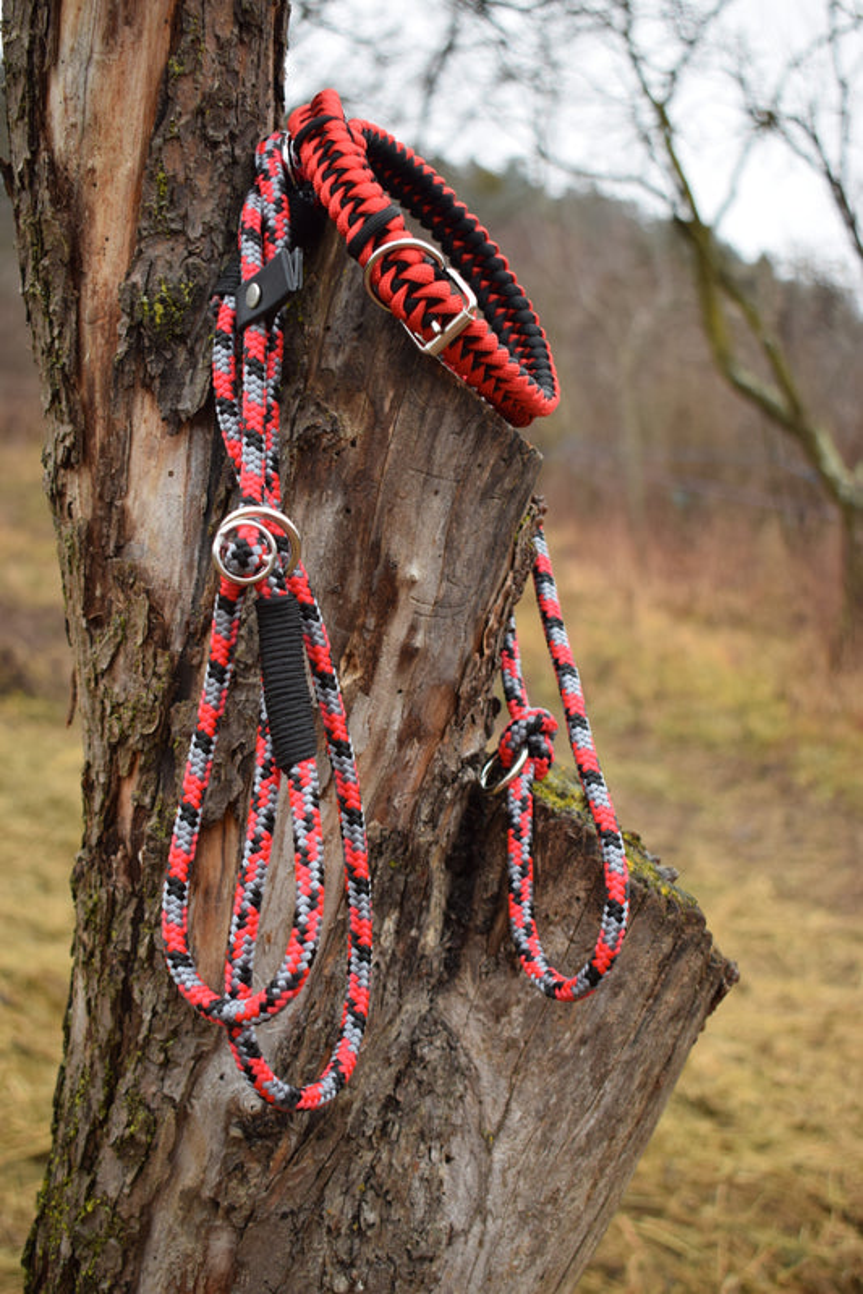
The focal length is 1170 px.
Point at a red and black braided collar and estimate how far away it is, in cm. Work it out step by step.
Pixel: (421, 268)
Edges: (305, 106), (548, 410)
Span in the image = sqrt((548 - 305)^2 + (410 - 106)^2) = 389 px
Actual span: about 16.0 cm
Depth = focal length * actual span / span in the image = 1170 * 16.0 / 389 = 48.1 cm
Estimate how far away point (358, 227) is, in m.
0.453
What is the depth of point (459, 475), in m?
0.503
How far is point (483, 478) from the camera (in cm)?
50.7
